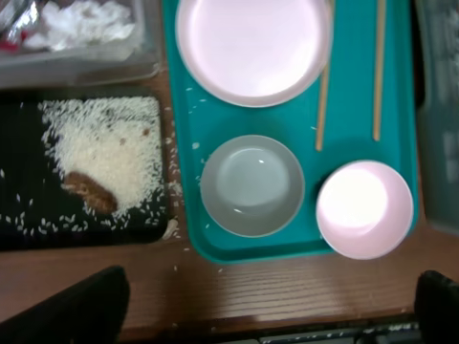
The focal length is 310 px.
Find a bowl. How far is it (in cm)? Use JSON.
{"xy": [251, 181], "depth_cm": 40.4}
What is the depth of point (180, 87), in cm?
38.5
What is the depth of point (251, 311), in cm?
42.4
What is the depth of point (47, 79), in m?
0.353
